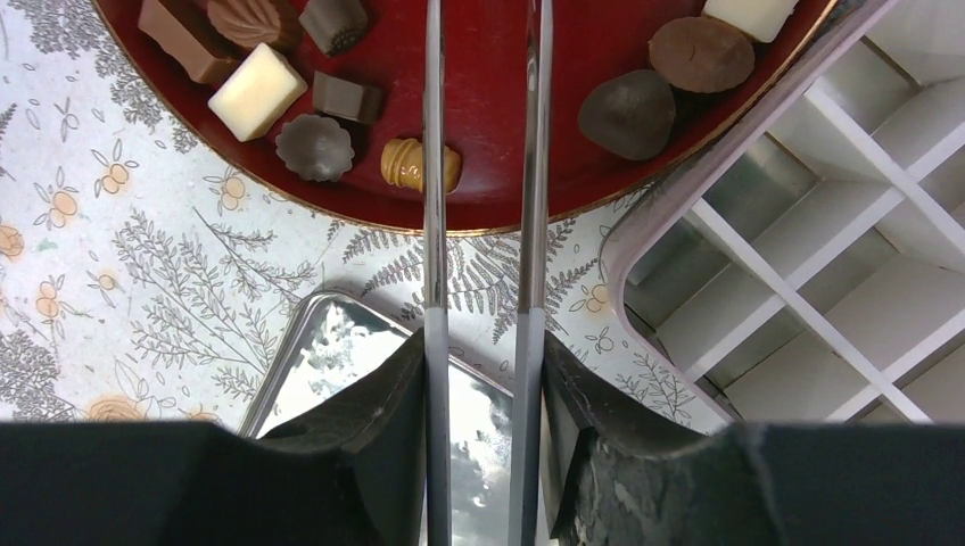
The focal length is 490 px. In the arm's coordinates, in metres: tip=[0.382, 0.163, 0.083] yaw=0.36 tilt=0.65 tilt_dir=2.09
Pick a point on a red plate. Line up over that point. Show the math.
Red plate: pixel (604, 29)
Spot straight below the gripper: (508, 279)
Error right in the picture ≈ 0.038 m
Error up in the picture ≈ 0.102 m
Picture right, in the arm's axes = (cos(yaw), sin(yaw)) = (cos(0.36), sin(0.36)) = (0.936, 0.352)
Picture up, in the arm's axes = (-sin(yaw), cos(yaw)) = (-0.352, 0.936)
Move = error right · picture right + error up · picture up = 0.038 · (0.936, 0.352) + 0.102 · (-0.352, 0.936) = (0.000, 0.109) m
Target = tip + move = (0.382, 0.163) + (0.000, 0.109) = (0.382, 0.272) m
Length of the move = √(0.000² + 0.109²) = 0.109 m
Lined up to begin with (within 0.02 m)? 0.109 ≥ 0.02, so no
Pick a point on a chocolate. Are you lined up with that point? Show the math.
Chocolate: pixel (701, 51)
Spot straight below the gripper: (508, 279)
Error right in the picture ≈ 0.071 m
Error up in the picture ≈ 0.090 m
Picture right, in the arm's axes = (cos(yaw), sin(yaw)) = (cos(0.36), sin(0.36)) = (0.936, 0.352)
Picture up, in the arm's axes = (-sin(yaw), cos(yaw)) = (-0.352, 0.936)
Move = error right · picture right + error up · picture up = 0.071 · (0.936, 0.352) + 0.090 · (-0.352, 0.936) = (0.035, 0.109) m
Target = tip + move = (0.382, 0.163) + (0.035, 0.109) = (0.417, 0.272) m
Length of the move = √(0.035² + 0.109²) = 0.114 m
Lined up (within 0.02 m)? 0.114 ≥ 0.02, so no
